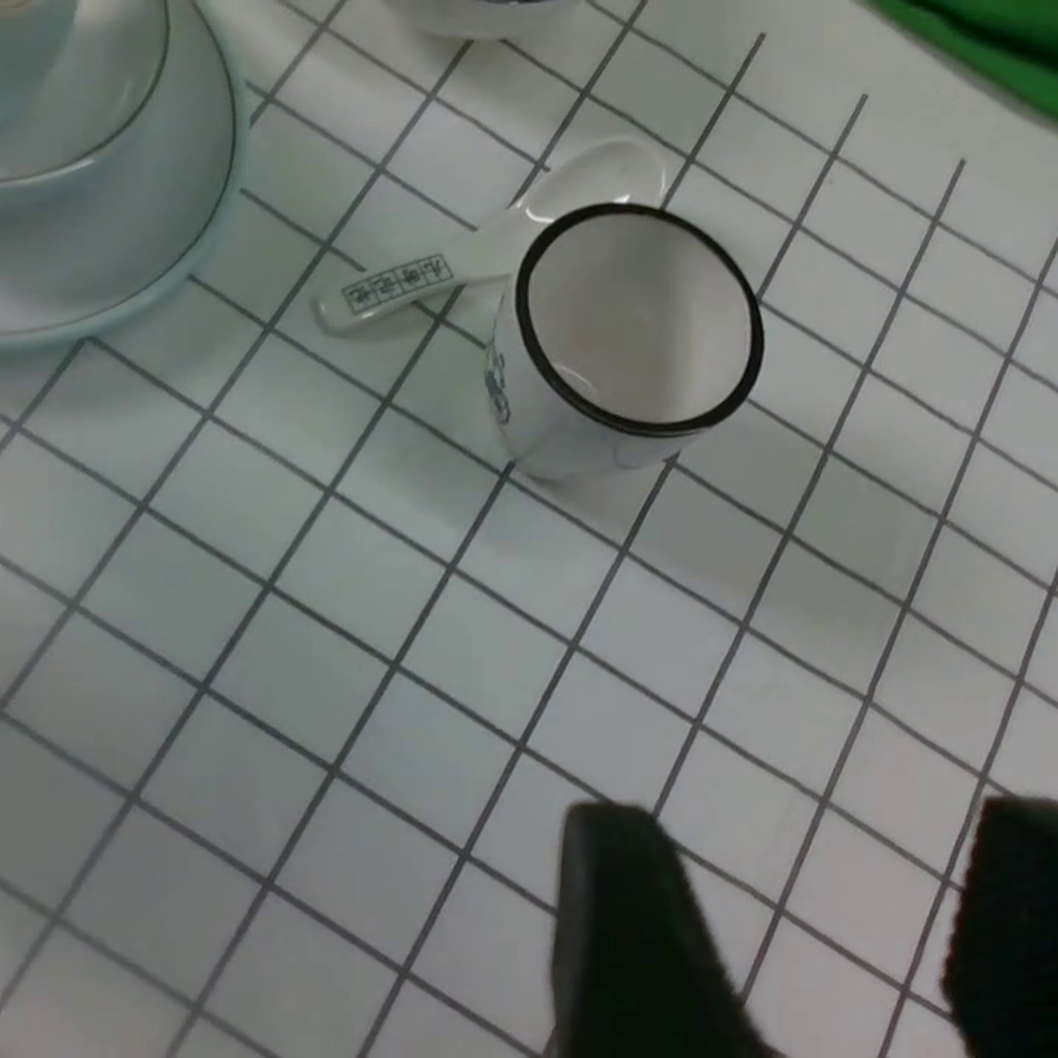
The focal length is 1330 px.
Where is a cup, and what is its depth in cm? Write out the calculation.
Position in the image: (623, 365)
Endpoints: (487, 356), (760, 314)
Size in pixels = sqrt((760 - 487)^2 + (356 - 314)^2) = 276 px
Real size: about 8.6 cm
Distance from the camera = focal length * real size / size in pixels = 1330 * 8.6 / 276 = 41.4 cm
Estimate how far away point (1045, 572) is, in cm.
50.0
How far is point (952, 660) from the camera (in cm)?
47.9
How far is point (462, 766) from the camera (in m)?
0.429
